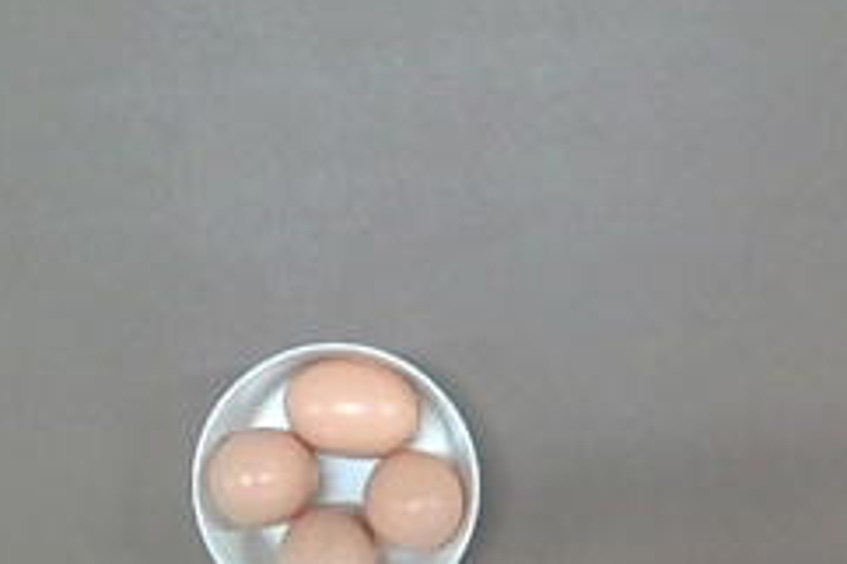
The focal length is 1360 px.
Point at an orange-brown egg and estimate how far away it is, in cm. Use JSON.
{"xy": [264, 478], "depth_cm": 55.9}
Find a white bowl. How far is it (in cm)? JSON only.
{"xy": [243, 551], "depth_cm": 57.5}
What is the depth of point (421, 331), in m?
0.602
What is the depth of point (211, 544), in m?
0.572
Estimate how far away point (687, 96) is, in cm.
59.2
